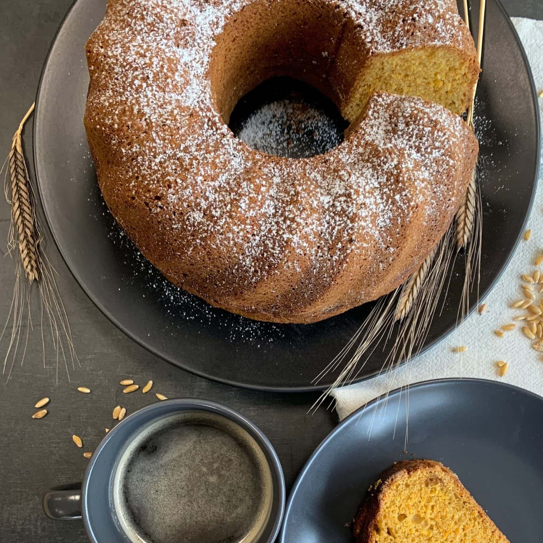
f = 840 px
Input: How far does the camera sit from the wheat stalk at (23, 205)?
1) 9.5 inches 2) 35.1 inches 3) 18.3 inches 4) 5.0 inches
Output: 3
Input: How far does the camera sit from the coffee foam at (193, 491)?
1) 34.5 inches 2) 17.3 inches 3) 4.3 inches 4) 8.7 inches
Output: 2
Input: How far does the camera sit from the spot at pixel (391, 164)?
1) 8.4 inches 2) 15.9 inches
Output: 2
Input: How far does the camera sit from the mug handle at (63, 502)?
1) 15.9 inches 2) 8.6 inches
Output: 1
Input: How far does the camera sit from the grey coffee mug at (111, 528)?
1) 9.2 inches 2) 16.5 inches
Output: 2
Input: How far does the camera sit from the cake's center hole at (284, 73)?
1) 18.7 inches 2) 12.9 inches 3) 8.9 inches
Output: 1
